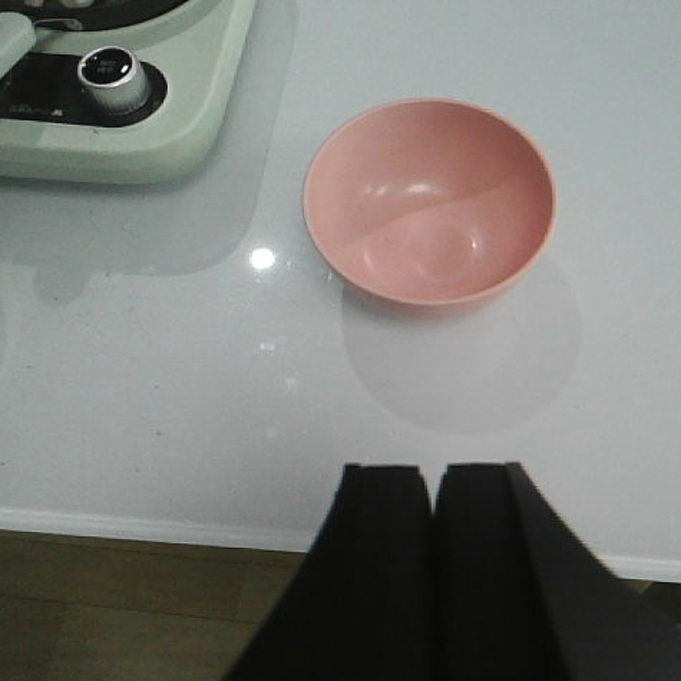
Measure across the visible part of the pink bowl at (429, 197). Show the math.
Physical span ~ 13.4 cm
Opposite edges: (304, 204), (554, 204)
Apparent span = 554 - 304 = 250 px
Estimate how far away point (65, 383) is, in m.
0.385
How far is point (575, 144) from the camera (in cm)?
47.2
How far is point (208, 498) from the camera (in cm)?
36.0
